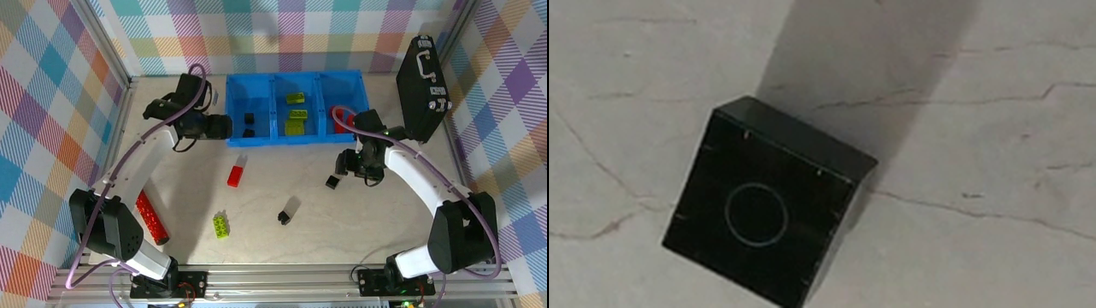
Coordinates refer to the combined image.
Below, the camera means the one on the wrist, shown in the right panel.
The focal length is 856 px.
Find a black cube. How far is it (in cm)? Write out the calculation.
Location: (769, 207)
Edges: (725, 276), (802, 123)
Apparent size = √((802 - 725)² + (276 - 123)²) = 171 px
Real size ≈ 3.5 cm
Distance = focal length · real size / apparent size = 856 · 3.5 / 171 = 17.5 cm
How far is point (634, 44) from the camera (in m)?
0.189
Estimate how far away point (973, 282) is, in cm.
18.9
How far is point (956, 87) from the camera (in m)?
0.178
